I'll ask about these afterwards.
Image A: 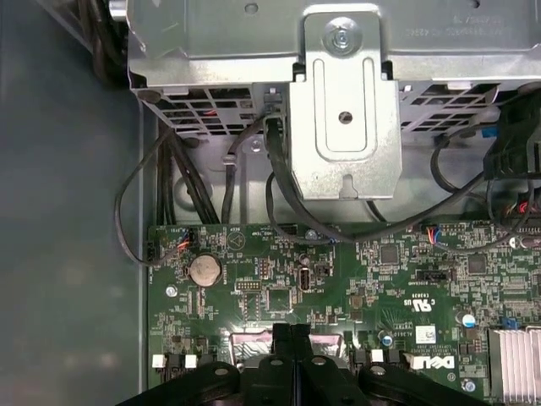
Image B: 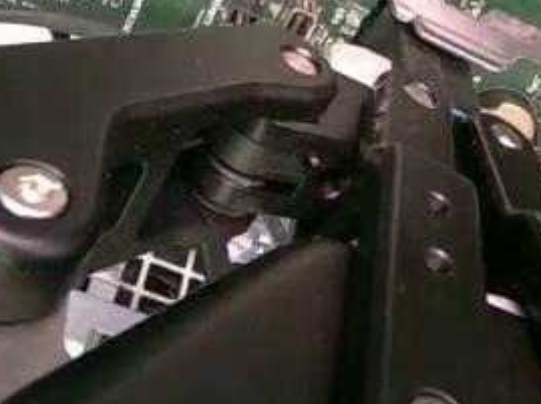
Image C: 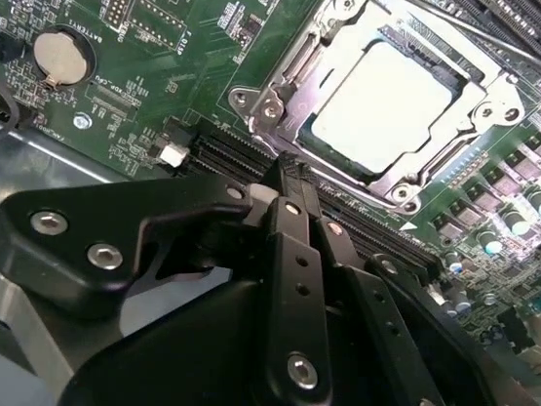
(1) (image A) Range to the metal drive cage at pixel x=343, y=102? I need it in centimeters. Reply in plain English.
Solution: The depth is 14.7 cm.
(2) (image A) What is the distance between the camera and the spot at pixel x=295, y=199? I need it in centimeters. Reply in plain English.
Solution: Depth: 16.1 cm.
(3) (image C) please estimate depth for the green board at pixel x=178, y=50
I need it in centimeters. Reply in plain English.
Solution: Depth: 14.7 cm.
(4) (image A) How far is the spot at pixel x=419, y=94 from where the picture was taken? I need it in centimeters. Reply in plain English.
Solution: Maybe 16.6 cm.
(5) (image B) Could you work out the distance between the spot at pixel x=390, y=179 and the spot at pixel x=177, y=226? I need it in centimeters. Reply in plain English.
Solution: It's about 2.9 cm.
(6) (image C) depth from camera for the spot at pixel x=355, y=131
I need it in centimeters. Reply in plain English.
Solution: Roughly 15.5 cm.
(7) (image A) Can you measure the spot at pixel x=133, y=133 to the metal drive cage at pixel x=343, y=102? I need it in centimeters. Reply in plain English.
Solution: Roughly 13.5 cm in a straight line.
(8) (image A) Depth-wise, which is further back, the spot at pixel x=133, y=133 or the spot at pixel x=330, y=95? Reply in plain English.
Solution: The more distant is the spot at pixel x=133, y=133.
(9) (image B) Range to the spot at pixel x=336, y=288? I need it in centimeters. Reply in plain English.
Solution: 8.3 cm or so.
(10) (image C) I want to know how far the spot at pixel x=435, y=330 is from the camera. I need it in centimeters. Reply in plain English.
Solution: Roughly 9.8 cm from the viewpoint.
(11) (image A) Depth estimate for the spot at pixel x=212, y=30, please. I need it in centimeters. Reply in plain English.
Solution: It's roughly 15.1 cm from the lens.
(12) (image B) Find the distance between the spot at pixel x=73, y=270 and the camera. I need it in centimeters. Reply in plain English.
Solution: The spot at pixel x=73, y=270 sits about 7.3 cm away.
